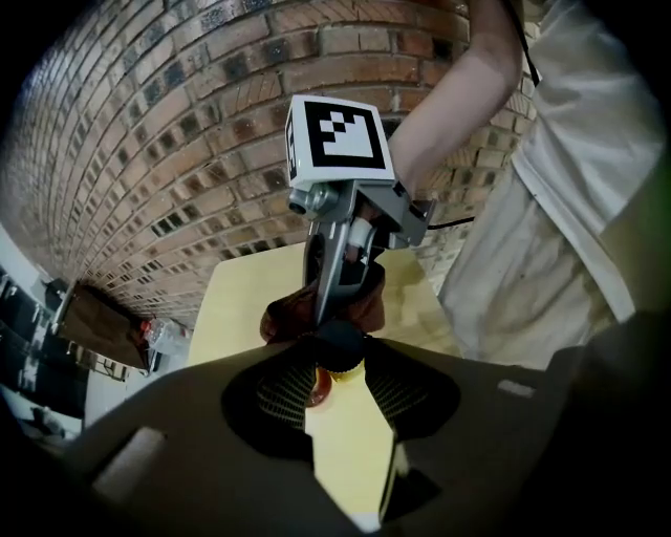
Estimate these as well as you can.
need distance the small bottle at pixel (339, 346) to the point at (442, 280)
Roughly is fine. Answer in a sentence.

The point at (442, 280) lies at a distance from the small bottle at pixel (339, 346) of about 934 millimeters.

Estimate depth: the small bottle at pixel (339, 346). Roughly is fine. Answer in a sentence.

The scene depth at the small bottle at pixel (339, 346) is 93 millimeters.

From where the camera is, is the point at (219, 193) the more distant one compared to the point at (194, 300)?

nope

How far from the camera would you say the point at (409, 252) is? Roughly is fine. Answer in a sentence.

The range from the camera to the point at (409, 252) is 385 millimeters.

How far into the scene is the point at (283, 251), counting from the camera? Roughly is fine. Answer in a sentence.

From where the picture was taken, the point at (283, 251) is about 455 millimeters away.

